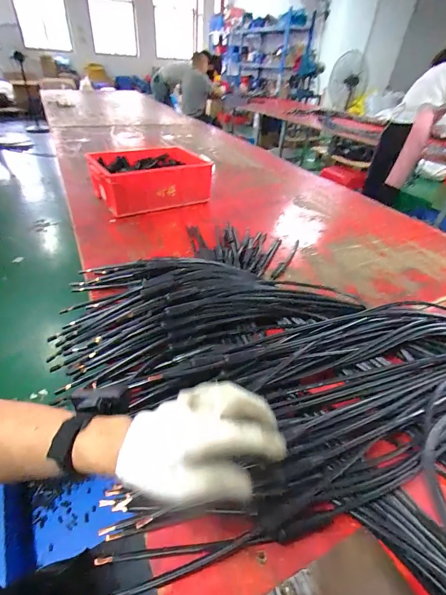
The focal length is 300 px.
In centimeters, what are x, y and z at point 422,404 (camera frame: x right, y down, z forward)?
(32.7, 17.5, 49.9)

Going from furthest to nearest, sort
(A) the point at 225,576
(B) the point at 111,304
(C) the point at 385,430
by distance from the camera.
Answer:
(B) the point at 111,304
(C) the point at 385,430
(A) the point at 225,576

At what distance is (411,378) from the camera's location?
0.55m

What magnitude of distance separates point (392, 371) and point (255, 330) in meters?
0.26

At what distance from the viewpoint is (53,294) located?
79.13 inches

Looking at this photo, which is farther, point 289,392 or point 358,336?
point 358,336

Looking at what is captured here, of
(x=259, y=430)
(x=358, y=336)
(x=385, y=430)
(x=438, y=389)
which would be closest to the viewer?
(x=259, y=430)

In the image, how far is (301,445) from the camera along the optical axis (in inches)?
16.68

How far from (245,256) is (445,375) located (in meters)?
0.53

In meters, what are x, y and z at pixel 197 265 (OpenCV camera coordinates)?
(-0.065, -0.080, 0.758)

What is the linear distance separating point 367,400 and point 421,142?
241.8 cm

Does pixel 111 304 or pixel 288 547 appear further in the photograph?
pixel 111 304

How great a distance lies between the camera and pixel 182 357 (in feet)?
1.75

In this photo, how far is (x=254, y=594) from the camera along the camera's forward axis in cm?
32.6

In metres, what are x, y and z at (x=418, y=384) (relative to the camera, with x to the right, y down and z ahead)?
(0.341, 0.153, 0.533)

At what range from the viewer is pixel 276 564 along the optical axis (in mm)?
350

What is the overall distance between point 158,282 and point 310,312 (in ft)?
1.14

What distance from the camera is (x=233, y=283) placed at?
69.2cm

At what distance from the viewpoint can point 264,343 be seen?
0.54 m

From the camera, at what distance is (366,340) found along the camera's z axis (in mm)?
602

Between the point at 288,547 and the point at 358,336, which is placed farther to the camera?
the point at 358,336

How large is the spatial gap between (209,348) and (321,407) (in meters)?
0.21

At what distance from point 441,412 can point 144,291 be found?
0.58 meters
